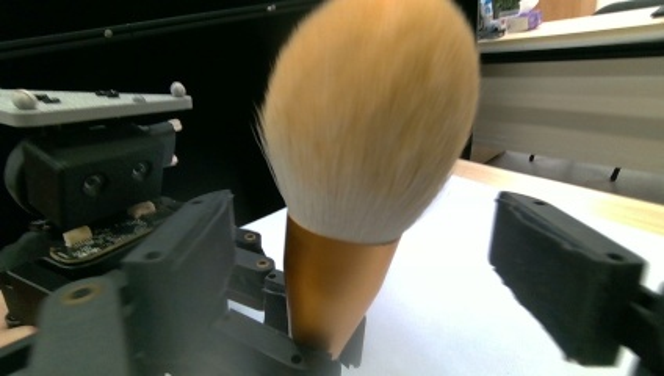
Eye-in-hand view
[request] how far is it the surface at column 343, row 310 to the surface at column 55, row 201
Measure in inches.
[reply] ~3.4 inches
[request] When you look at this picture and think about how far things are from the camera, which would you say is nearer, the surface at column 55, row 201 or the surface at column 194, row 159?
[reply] the surface at column 55, row 201
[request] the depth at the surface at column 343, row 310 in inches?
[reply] ~2.9 inches
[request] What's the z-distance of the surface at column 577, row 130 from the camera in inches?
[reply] ~52.0 inches
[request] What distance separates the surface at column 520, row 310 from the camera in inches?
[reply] ~10.9 inches
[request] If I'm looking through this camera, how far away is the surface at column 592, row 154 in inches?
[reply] ~51.4 inches
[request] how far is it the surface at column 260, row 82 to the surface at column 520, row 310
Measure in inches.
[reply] ~46.5 inches
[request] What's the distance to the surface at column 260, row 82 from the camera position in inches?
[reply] ~49.8 inches
